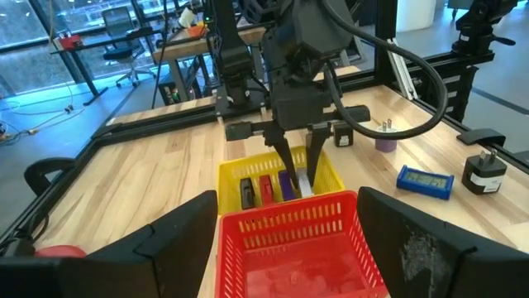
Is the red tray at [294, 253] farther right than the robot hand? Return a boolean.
true
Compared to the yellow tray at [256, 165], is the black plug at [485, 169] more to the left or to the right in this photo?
right
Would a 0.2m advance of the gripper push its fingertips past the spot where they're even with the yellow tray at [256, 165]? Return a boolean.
false
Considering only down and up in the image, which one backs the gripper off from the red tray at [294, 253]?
up
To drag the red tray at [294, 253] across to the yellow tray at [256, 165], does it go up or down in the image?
up
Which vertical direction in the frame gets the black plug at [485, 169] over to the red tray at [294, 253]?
down
